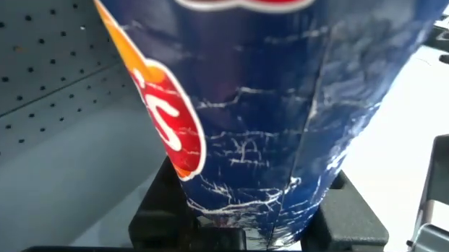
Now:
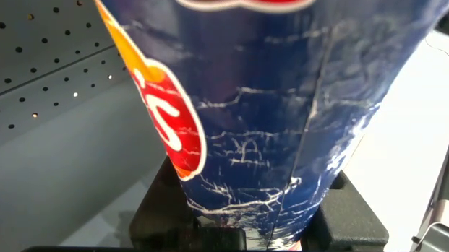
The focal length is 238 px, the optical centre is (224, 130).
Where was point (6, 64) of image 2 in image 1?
[13, 85]
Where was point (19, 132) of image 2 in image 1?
[22, 148]
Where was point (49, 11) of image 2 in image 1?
[57, 35]
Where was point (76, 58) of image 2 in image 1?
[77, 78]
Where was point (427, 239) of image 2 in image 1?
[420, 241]
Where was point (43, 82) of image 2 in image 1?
[47, 101]
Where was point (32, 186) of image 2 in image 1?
[34, 197]
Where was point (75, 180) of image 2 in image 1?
[75, 190]
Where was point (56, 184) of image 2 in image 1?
[57, 195]
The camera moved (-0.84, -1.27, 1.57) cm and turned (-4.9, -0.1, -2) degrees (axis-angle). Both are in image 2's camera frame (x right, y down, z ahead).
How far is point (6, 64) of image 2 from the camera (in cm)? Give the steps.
Match in image 1: (13, 85)
Lens distortion: small
With the camera's turn undone = (13, 85) rotated by (4.9, 0.1, 2) degrees = (11, 56)
Disparity in y = 56 - 64 = -8 px, too small to triangulate
Estimated depth ≈ 23.2 cm
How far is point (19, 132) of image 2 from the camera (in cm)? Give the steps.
Match in image 1: (22, 148)
Lens distortion: small
With the camera's turn undone = (22, 148) rotated by (4.9, 0.1, 2) degrees = (23, 121)
Disparity in y = 121 - 132 = -11 px
Pixels from centre = 121 - 130 = -9 px
Depth = (focal length · move down - pixels from centre · move ahead) / disparity = (238 · (-1.27) - (-9) · 1.57) / (-11) = (-302.26 - (-14.13)) / (-11) = -288.13 / (-11) = 26.2 cm
